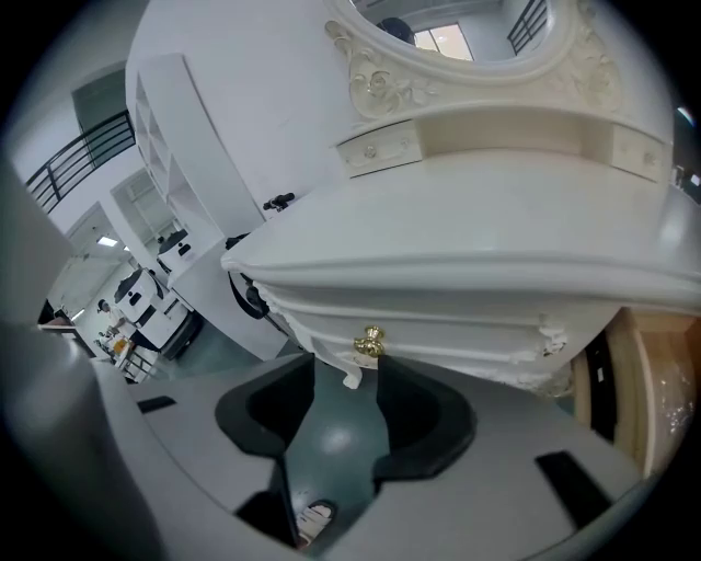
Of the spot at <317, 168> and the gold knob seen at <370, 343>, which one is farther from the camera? spot at <317, 168>
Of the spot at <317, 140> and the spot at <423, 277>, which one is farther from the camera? spot at <317, 140>
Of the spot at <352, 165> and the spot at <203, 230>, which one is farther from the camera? spot at <203, 230>
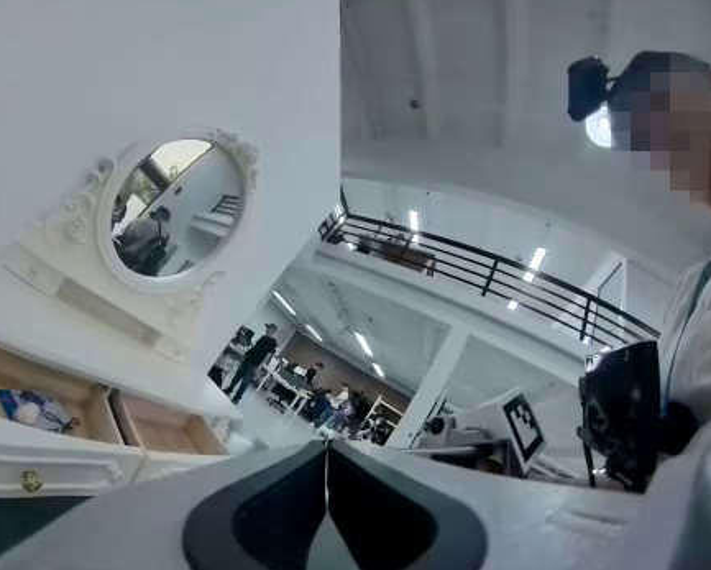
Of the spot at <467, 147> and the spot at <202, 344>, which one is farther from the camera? spot at <467, 147>
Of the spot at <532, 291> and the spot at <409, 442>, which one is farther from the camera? spot at <532, 291>
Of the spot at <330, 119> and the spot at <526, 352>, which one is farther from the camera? spot at <526, 352>
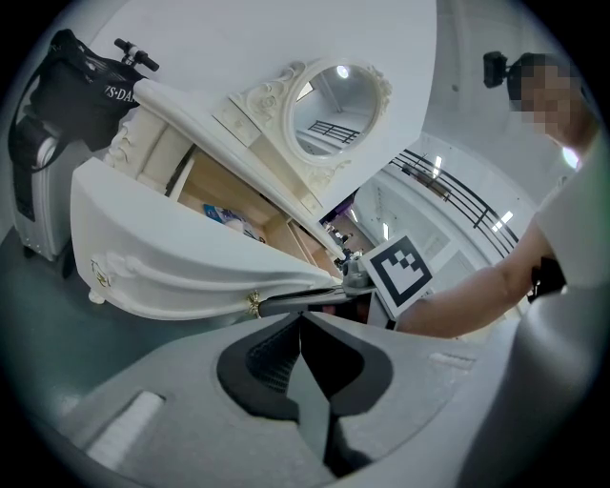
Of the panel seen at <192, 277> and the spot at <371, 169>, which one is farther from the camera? spot at <371, 169>
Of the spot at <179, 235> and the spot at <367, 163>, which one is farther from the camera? spot at <367, 163>
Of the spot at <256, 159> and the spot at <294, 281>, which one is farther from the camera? spot at <256, 159>
